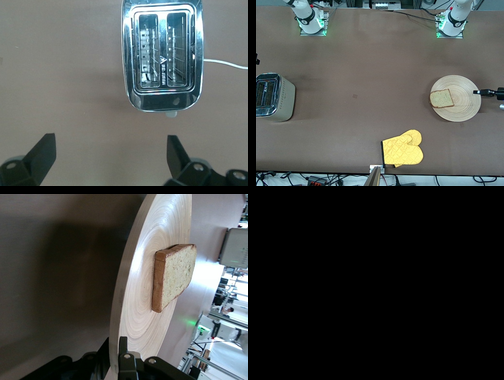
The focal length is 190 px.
Estimate the vertical offset, in the gripper's frame, from the end-effector axis to the toaster at pixel (162, 66). [millimeters] Return JSON. Use signs: + is down.
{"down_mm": -43}
Exercise: find the lateral displacement from the fingertips to the toaster at pixel (162, 66). [millimeters] Return JSON. Use signs: + is left.
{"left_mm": -84}
Estimate depth: the toaster at pixel (162, 66). [millimeters] Return JSON.
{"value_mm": 362}
